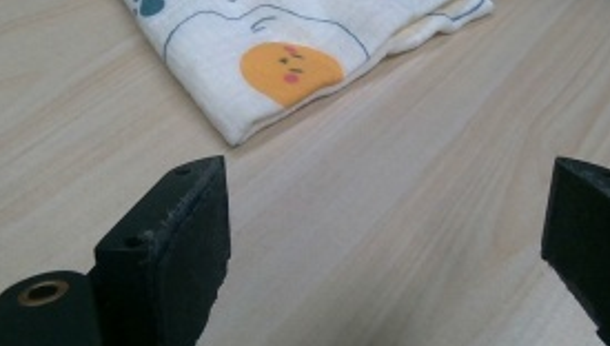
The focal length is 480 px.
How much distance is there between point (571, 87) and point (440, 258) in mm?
106

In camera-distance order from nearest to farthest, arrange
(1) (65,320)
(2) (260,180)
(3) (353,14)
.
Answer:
(1) (65,320) < (2) (260,180) < (3) (353,14)

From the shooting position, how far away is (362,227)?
15.8 cm

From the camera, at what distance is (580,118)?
7.42 inches

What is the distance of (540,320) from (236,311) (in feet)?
0.303

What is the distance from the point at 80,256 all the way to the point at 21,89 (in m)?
0.074

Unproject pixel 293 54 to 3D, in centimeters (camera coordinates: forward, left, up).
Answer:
(18.6, 0.4, 4.6)

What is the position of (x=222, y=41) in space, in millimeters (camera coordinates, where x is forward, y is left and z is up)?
(185, 31, 50)

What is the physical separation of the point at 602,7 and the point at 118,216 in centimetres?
24.3

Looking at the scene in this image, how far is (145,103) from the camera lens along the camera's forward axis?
0.597ft

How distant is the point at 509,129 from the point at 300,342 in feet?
0.373

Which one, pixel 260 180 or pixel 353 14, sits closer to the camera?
pixel 260 180

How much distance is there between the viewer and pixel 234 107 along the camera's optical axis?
17.0 cm

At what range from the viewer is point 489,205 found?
16.5 cm

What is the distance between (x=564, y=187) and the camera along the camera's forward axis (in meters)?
0.087

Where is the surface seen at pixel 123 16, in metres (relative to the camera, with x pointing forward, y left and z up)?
(0.206, 0.076, 0.066)

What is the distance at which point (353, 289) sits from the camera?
0.147 meters

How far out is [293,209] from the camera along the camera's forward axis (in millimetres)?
161

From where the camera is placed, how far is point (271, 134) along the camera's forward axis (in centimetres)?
17.7

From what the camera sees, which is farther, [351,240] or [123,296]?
[351,240]

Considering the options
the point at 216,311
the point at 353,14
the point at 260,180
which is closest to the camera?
the point at 216,311

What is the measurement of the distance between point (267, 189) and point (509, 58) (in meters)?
0.124

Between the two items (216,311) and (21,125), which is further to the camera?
(21,125)
